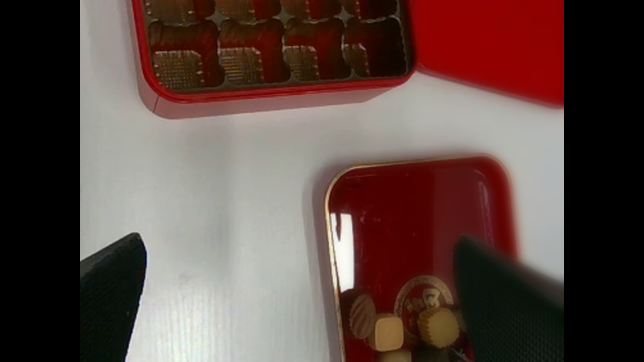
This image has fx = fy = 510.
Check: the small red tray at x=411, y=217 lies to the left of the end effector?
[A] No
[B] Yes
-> [A] No
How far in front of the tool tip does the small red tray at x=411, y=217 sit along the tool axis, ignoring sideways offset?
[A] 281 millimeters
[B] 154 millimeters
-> [B] 154 millimeters
